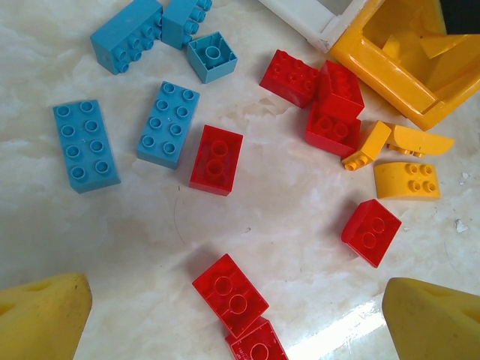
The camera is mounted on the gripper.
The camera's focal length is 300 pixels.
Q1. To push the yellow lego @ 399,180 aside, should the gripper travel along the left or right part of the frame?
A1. Right

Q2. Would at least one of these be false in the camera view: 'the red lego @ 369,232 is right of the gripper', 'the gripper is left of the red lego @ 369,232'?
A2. No

